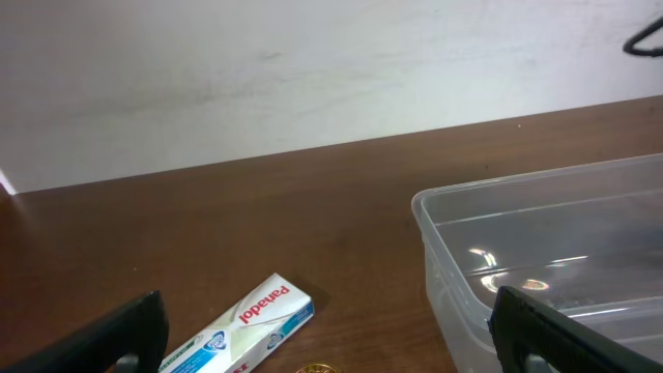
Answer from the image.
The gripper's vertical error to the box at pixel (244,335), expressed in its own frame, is 5.6 inches down.
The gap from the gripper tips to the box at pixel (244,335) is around 7.5 inches.
